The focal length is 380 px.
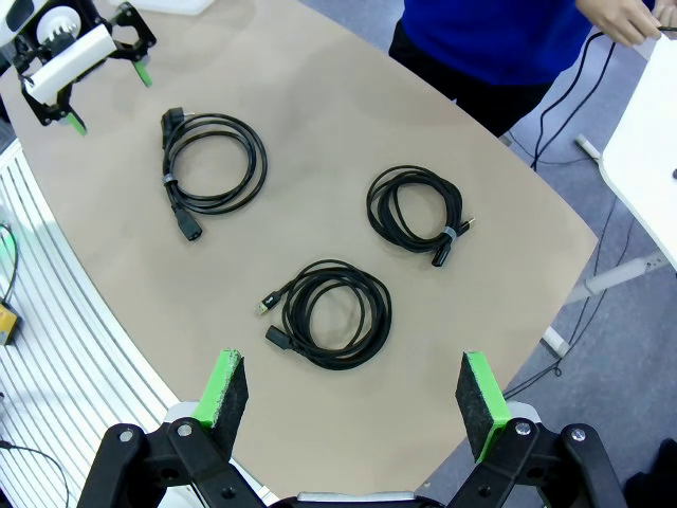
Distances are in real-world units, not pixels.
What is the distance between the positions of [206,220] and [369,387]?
30.8 cm

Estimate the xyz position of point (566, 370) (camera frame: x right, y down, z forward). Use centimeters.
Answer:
(91.1, 43.5, 130.5)

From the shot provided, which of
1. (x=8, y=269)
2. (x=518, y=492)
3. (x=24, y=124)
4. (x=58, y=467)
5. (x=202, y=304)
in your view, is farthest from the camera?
(x=518, y=492)

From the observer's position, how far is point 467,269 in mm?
499

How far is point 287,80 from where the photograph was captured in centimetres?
57.6

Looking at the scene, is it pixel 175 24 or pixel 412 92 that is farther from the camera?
pixel 175 24

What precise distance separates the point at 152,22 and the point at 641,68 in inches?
119.39

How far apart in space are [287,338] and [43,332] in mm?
533

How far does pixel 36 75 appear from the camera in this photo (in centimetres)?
19.5

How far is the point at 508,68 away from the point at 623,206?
56.40 inches

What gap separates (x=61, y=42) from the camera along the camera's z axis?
198 millimetres

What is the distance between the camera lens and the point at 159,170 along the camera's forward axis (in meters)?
0.521

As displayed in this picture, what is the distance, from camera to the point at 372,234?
0.507 meters

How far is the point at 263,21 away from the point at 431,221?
0.496 m

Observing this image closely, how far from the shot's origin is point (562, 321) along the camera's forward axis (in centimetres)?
135.8

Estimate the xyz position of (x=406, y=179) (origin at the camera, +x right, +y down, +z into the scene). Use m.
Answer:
(0.094, -0.115, 0.516)

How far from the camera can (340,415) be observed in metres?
0.441

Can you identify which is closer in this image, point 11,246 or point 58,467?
point 58,467

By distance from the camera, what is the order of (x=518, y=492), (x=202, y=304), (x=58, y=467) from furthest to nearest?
(x=518, y=492)
(x=58, y=467)
(x=202, y=304)

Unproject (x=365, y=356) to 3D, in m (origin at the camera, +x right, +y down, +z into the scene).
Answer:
(0.031, 0.112, 0.447)

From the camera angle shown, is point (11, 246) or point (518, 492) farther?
point (518, 492)

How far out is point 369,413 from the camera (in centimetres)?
44.3

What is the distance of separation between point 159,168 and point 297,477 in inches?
18.60
